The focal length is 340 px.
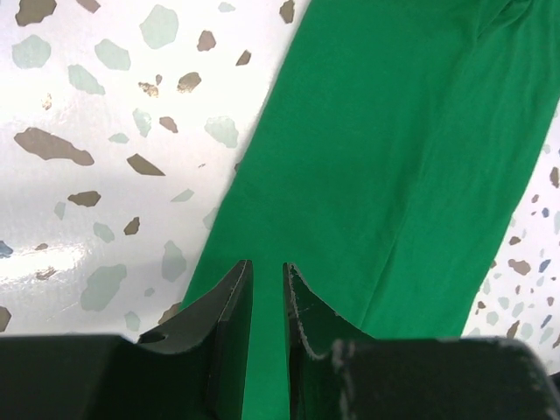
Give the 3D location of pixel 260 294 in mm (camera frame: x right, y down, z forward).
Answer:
(-15, 48, 202)

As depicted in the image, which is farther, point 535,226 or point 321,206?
point 535,226

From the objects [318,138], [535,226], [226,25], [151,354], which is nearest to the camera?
[151,354]

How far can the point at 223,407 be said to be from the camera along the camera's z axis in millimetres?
73

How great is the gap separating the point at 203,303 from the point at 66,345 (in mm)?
65

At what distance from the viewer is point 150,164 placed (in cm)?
17.0

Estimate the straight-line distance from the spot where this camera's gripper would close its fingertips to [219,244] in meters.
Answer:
0.050

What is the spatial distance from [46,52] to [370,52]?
167 mm

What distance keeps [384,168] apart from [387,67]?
0.062 metres

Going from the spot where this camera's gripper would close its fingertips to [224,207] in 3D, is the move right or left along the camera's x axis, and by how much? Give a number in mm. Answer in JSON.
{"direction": "left", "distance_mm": 25}

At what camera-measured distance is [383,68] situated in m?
0.208

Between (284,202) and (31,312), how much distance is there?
138 mm

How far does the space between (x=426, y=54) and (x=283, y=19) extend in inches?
3.86

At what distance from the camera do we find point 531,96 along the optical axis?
0.259 m

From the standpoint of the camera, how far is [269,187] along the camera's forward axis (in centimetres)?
19.4

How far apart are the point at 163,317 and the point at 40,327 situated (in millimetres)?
56

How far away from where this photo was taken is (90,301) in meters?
0.170

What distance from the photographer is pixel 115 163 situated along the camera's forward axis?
16.5cm

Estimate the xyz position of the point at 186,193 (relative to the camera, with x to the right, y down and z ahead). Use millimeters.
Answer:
(-52, -10, 179)

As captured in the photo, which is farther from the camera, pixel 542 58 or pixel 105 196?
pixel 542 58

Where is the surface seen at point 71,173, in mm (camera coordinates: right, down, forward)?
(-101, -18, 158)

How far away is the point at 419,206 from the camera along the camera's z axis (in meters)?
0.235

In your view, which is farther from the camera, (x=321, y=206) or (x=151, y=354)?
(x=321, y=206)

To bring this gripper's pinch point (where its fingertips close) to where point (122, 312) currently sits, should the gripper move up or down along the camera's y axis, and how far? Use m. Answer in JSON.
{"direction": "down", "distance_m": 0.028}

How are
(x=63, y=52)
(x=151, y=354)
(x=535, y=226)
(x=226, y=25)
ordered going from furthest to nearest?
(x=535, y=226) → (x=226, y=25) → (x=63, y=52) → (x=151, y=354)

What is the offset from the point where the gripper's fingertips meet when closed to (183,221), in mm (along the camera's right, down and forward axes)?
(-46, -20, 33)

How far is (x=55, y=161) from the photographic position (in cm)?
15.5
